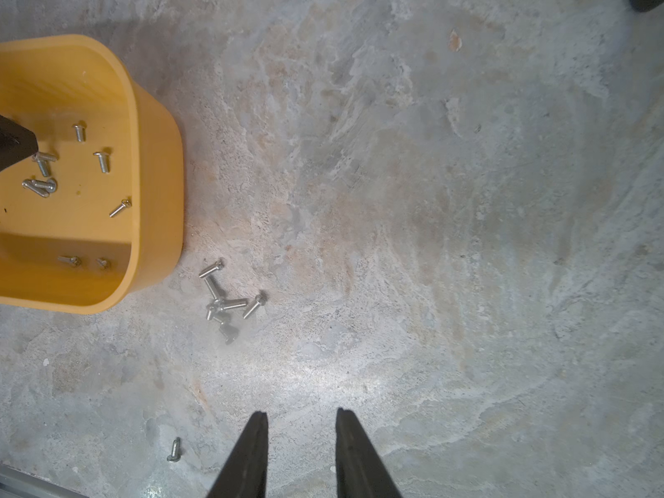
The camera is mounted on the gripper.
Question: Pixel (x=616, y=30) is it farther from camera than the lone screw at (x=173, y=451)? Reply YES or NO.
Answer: NO

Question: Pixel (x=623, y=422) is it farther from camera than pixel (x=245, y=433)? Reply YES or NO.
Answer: YES

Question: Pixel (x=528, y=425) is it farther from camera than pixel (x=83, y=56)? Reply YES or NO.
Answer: YES

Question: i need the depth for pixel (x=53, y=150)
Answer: The camera's distance to pixel (x=53, y=150) comes out to 239 mm.

